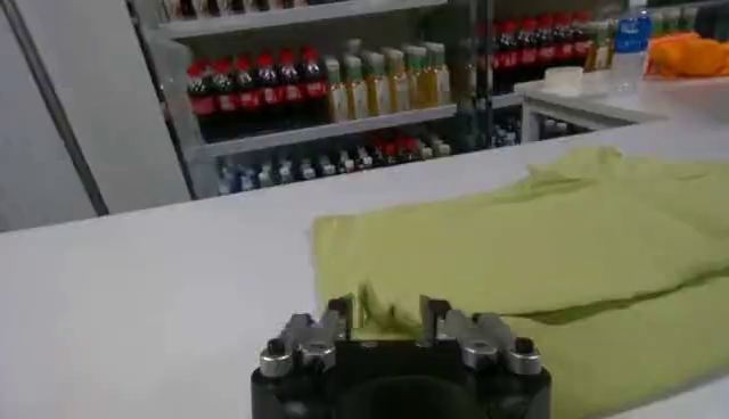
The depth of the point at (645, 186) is 43 cm.
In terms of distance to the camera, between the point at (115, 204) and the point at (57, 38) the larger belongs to the point at (115, 204).
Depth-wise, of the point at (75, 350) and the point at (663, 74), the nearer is the point at (75, 350).
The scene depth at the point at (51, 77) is 159 cm.
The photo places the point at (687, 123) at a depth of 63 cm.
